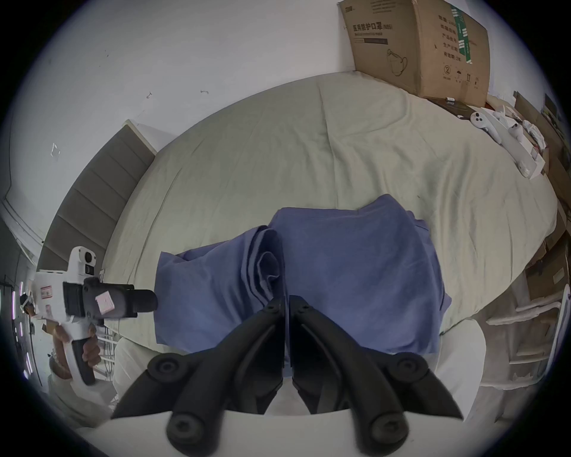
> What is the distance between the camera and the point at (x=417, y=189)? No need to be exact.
0.20 m
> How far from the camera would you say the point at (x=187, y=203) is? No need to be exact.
0.37 m
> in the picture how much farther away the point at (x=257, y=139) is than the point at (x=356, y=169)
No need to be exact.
0.15 m
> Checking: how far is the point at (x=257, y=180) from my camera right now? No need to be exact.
0.31 m
